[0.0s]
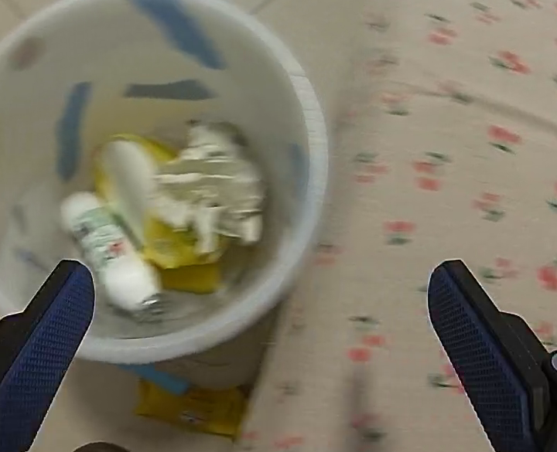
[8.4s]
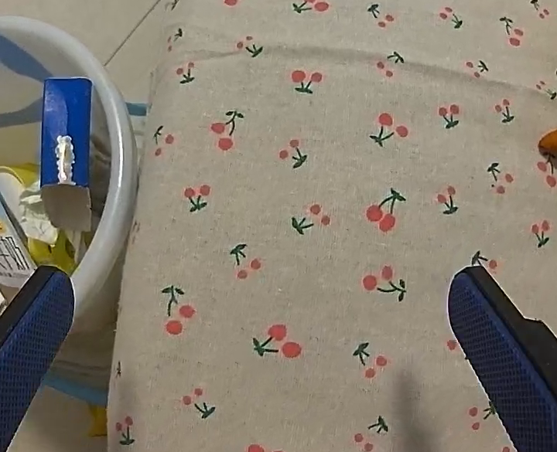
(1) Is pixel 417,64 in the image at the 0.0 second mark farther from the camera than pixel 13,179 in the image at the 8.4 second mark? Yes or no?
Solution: No.
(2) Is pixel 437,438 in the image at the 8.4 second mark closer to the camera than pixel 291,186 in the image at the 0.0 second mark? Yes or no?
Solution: Yes.
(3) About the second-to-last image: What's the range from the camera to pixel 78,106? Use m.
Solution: About 0.295 metres.
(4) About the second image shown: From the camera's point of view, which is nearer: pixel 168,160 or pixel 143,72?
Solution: Pixel 168,160.
